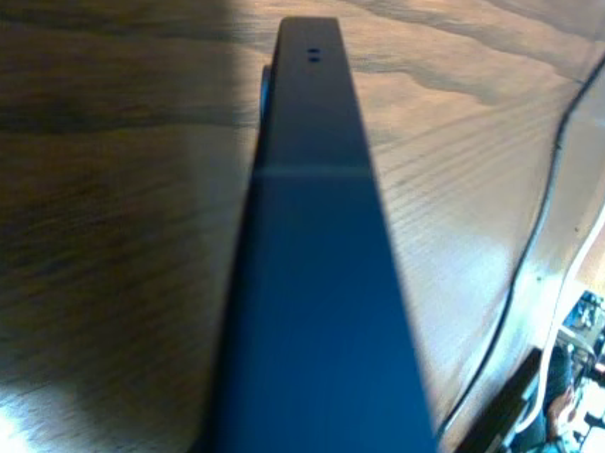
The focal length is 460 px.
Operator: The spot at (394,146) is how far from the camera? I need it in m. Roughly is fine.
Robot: 0.14 m
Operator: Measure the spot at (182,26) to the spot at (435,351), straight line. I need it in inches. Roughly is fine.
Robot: 9 in
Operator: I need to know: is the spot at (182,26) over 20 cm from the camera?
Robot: no
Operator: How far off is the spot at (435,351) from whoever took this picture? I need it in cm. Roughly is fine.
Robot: 26 cm
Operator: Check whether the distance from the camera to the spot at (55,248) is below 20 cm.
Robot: yes
